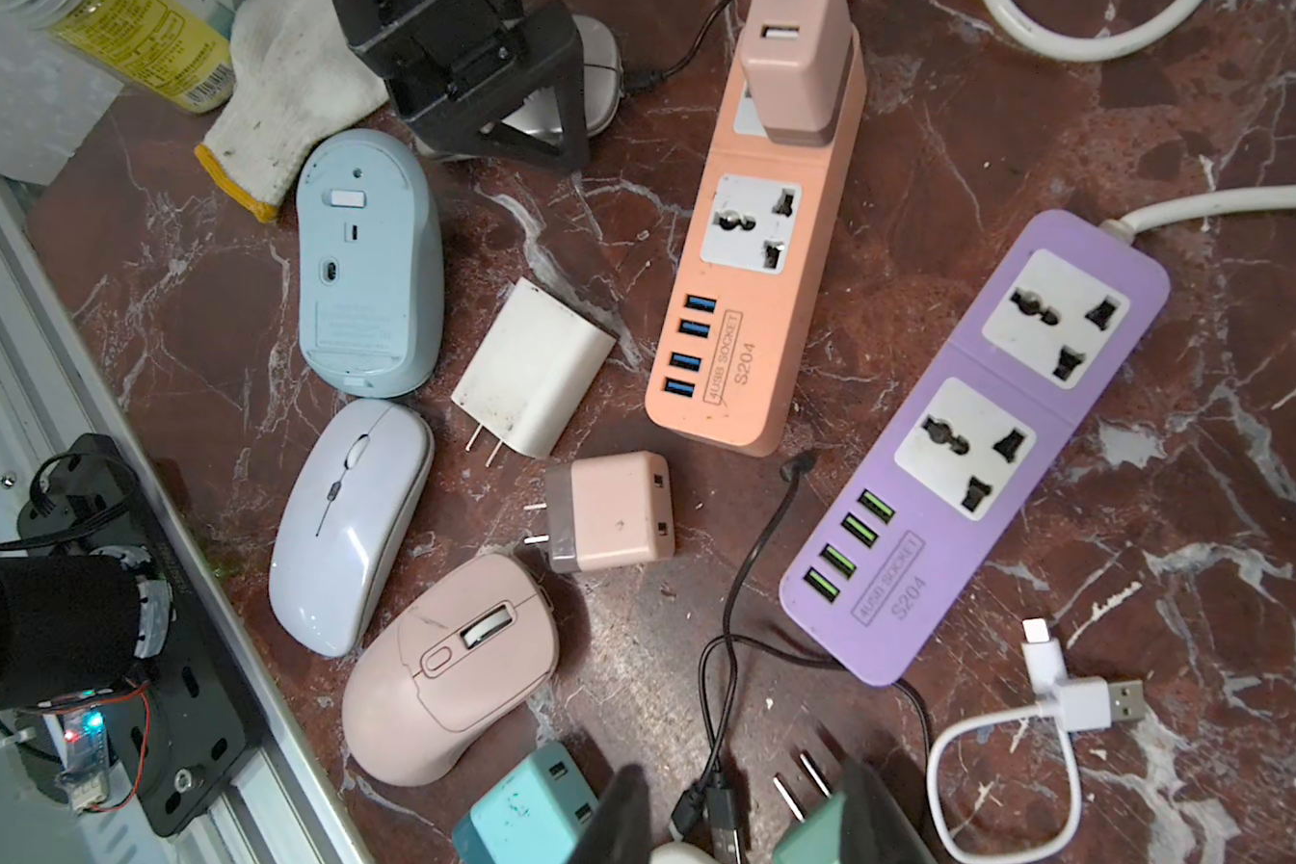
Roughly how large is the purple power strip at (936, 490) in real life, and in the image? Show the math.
Real size ≈ 15.8 cm
Opposite edges: (826, 649), (1113, 239)
Size in the image = √((1113 - 826)² + (649 - 239)²) = 500 px
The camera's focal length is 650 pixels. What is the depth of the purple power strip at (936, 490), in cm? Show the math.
Distance = focal length · real size / size in the image = 650 · 15.8 / 500 = 20.5 cm
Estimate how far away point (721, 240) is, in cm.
25.1
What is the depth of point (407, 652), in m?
0.258
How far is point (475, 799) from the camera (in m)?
0.280
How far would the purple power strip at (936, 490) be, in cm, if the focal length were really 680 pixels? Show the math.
Distance = focal length · real size / size in the image = 680 · 15.8 / 500 = 21.5 cm
